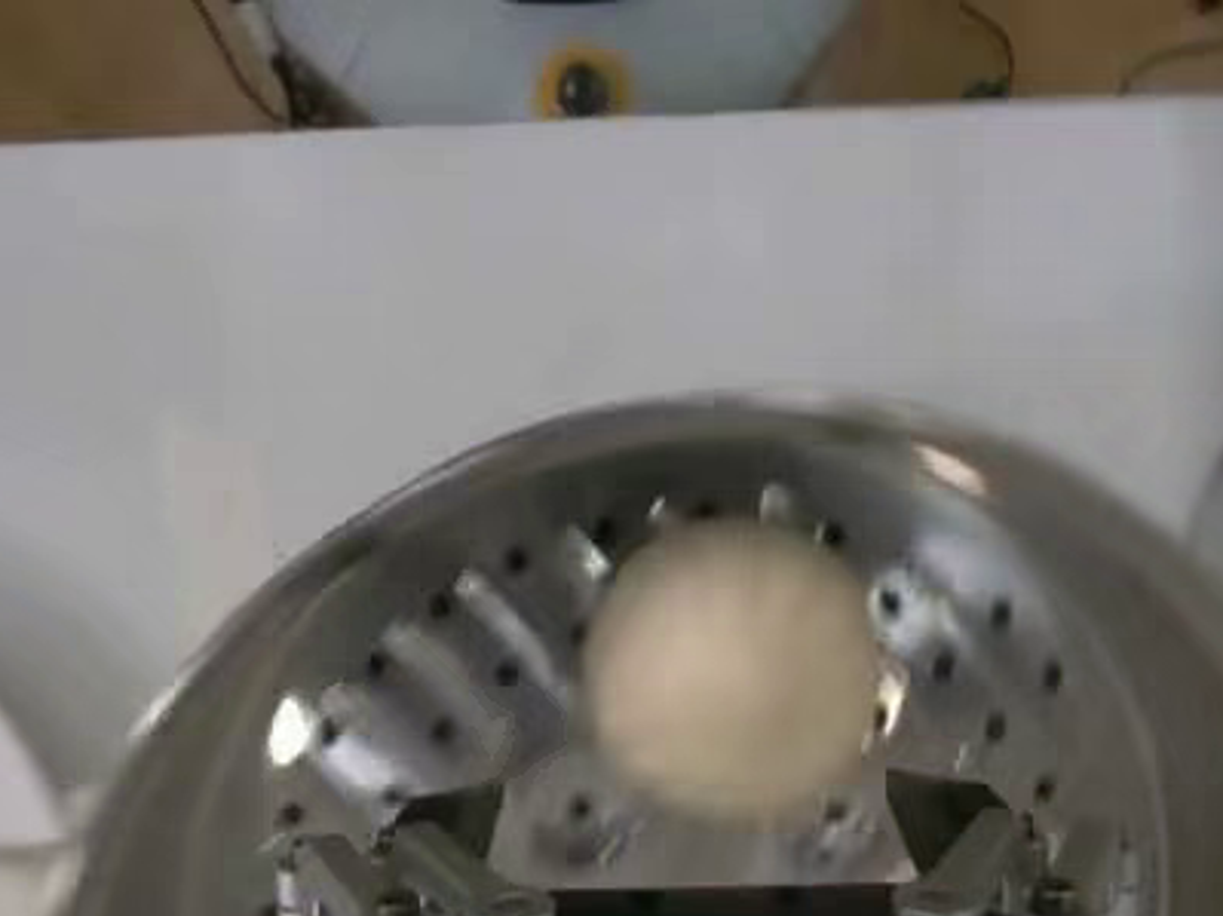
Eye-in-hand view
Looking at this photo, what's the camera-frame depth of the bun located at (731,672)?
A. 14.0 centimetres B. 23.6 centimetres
B. 23.6 centimetres
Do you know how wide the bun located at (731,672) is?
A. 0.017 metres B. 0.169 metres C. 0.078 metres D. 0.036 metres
C. 0.078 metres
